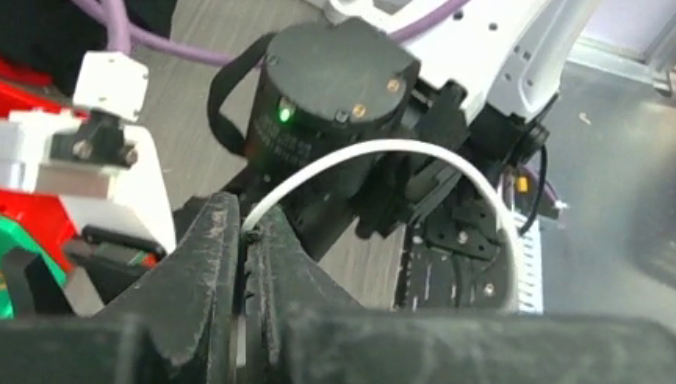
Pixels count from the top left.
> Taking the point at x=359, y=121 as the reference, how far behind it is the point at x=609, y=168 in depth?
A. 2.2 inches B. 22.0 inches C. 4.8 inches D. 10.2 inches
B
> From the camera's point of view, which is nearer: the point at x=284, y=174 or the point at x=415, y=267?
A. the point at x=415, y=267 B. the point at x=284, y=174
B
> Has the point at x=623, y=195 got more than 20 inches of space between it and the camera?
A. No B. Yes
B
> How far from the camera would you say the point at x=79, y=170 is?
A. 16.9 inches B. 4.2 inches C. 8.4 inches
C
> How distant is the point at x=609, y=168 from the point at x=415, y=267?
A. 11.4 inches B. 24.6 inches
A
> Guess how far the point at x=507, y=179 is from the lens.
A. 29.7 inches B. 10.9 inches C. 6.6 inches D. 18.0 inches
A
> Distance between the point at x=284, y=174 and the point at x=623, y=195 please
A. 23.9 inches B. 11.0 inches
A
